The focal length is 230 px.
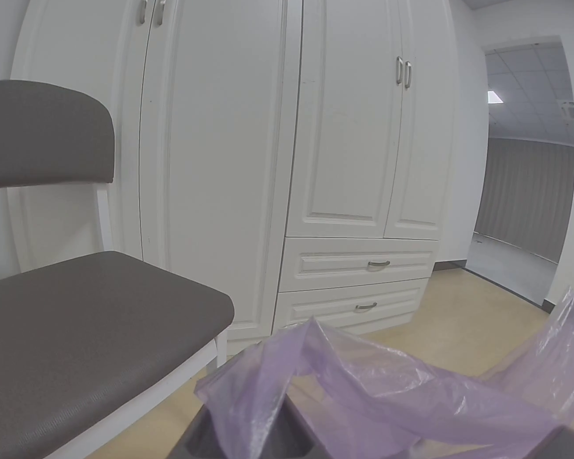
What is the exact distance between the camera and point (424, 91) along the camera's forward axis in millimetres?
763

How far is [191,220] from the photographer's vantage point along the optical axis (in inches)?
21.87

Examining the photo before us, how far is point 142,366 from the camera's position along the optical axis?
16.1 centimetres

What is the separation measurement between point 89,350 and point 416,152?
3.380 ft

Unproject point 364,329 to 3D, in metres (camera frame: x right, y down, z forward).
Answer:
(0.355, 0.430, 0.943)

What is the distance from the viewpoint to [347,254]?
77.7 centimetres

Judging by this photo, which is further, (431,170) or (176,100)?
(431,170)

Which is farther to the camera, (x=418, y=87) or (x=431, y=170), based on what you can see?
(x=431, y=170)

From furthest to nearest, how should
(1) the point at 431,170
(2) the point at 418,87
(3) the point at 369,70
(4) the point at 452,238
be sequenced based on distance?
(4) the point at 452,238 > (1) the point at 431,170 > (2) the point at 418,87 > (3) the point at 369,70

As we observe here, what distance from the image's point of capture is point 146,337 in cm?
19.4

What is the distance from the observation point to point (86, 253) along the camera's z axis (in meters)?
0.447

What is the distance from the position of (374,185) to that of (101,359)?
0.815 m

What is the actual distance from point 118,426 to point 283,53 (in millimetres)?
805

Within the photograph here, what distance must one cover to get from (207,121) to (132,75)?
224 mm

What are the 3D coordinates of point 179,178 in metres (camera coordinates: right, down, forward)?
(-0.261, -0.130, 0.520)

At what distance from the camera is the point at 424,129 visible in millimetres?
799

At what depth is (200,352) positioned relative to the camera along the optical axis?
0.866 ft

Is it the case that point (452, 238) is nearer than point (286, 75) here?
No

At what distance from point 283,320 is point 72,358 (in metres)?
0.674

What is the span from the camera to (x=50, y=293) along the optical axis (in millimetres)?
210

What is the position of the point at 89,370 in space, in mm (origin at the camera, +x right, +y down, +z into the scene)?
(-170, 123, 130)

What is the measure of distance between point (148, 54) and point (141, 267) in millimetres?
510

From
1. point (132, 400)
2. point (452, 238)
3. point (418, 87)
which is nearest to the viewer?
point (132, 400)
